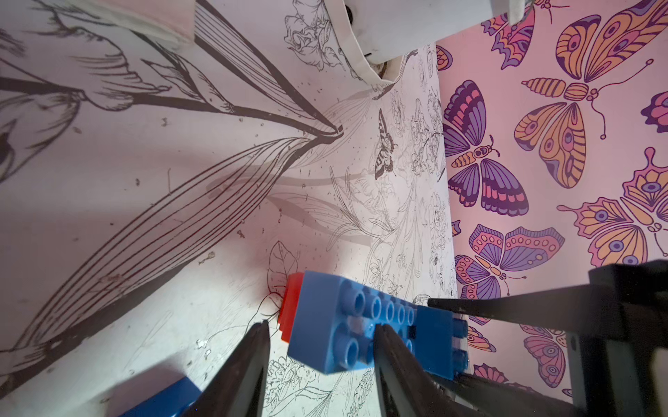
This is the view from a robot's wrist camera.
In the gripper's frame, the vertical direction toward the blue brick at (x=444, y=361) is down.
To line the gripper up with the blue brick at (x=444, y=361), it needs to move 7 centimeters right.
